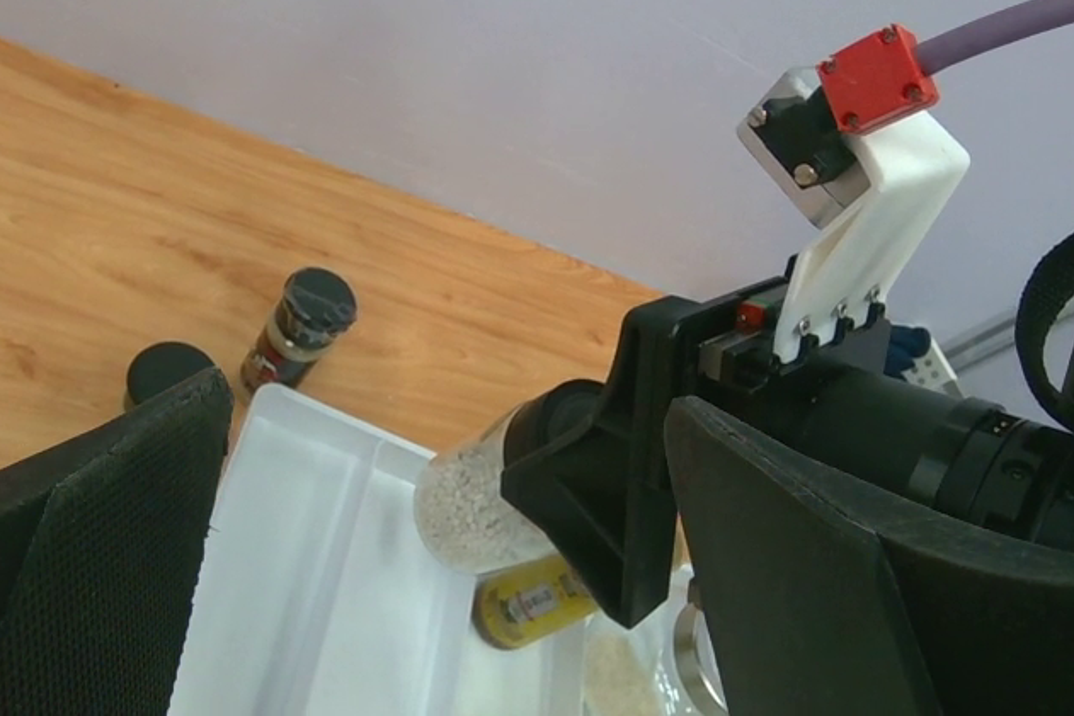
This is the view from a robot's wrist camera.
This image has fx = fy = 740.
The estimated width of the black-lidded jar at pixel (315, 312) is 0.035 m.
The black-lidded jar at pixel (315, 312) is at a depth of 0.386 m.
